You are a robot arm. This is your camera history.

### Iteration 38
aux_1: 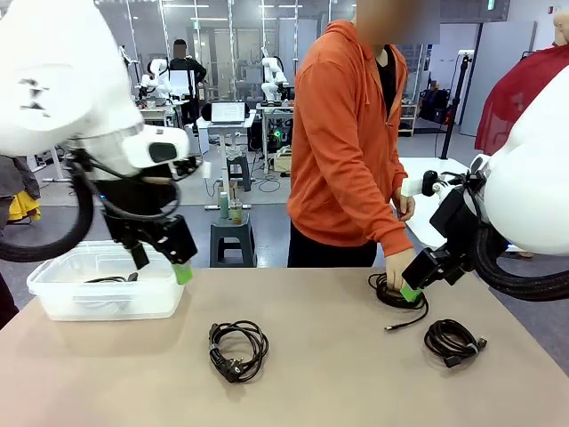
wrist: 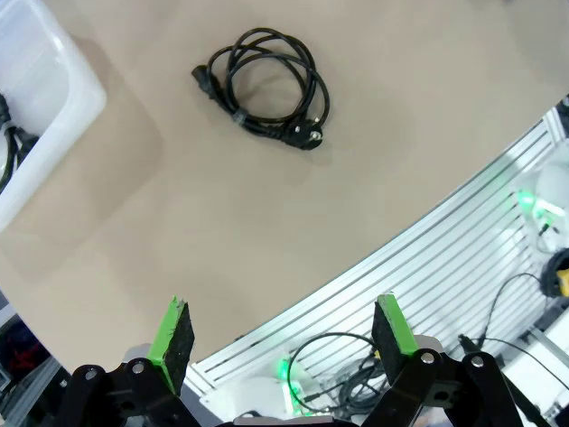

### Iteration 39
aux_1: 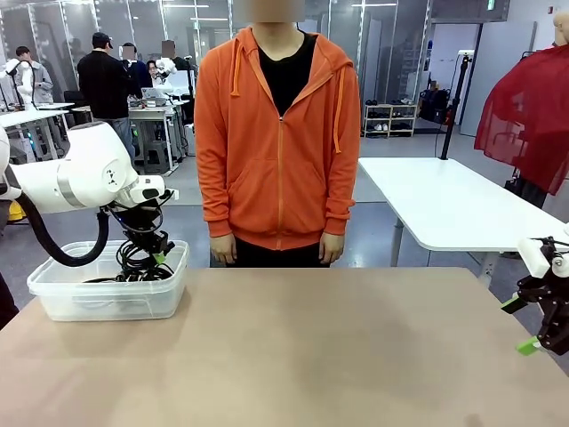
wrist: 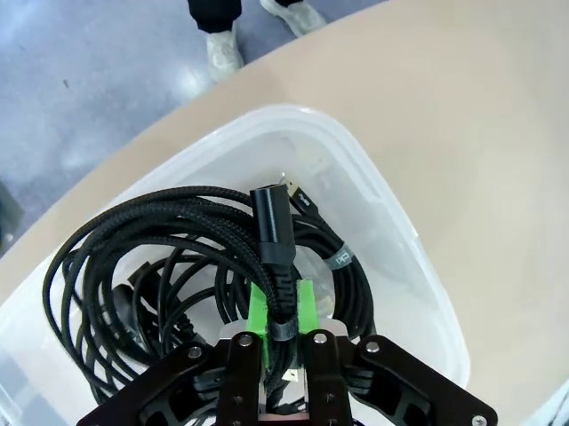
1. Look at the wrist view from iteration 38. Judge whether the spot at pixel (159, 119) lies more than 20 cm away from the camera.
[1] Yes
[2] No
[1] Yes
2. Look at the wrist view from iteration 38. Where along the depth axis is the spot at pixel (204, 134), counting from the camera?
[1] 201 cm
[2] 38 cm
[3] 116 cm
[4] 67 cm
[2] 38 cm
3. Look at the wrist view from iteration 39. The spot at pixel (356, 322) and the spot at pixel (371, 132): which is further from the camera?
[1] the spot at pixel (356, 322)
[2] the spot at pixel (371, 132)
[2] the spot at pixel (371, 132)
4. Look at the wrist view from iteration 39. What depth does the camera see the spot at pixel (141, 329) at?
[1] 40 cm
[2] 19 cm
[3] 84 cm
[2] 19 cm
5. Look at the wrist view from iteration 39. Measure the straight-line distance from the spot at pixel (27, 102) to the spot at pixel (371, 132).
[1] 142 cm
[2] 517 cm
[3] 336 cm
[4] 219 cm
[1] 142 cm
